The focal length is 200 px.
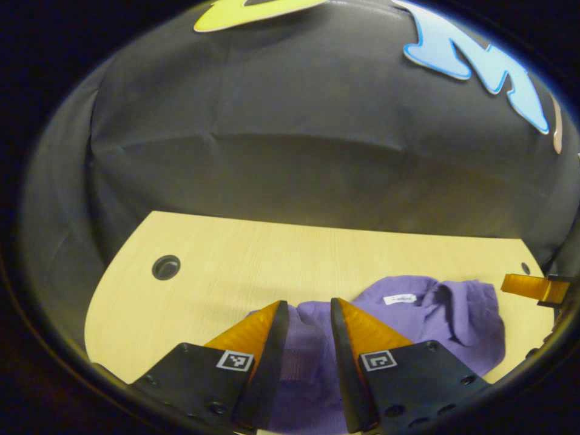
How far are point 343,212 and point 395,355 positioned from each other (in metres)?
0.32

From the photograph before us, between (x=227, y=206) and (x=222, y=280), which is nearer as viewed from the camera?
(x=222, y=280)

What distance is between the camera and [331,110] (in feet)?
0.82

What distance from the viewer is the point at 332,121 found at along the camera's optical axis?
259 mm

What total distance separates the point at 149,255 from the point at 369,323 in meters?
0.37

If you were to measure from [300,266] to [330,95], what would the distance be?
305 millimetres

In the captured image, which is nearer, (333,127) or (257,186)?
(333,127)

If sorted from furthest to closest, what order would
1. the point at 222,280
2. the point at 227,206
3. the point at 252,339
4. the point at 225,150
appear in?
the point at 227,206
the point at 225,150
the point at 222,280
the point at 252,339

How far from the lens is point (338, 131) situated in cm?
26.7

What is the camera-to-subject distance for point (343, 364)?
0.07 metres

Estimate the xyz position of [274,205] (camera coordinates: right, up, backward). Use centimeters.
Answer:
(-3.0, 2.6, -37.6)

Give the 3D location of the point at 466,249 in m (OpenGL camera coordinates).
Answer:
(0.412, -0.083, -0.308)

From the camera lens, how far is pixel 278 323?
4.33 inches

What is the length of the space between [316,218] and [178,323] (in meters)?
0.32

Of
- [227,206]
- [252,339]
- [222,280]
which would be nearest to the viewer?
[252,339]

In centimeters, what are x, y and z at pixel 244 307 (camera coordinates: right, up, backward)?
(-6.4, -13.4, -22.8)

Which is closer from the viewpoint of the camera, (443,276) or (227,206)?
(443,276)

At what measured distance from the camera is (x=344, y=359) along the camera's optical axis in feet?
0.22

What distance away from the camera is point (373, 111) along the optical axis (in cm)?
23.4

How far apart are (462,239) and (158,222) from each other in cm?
71.7

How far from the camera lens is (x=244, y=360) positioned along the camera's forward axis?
0.07 m

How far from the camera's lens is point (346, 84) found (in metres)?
0.22

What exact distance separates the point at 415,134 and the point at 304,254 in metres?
0.29
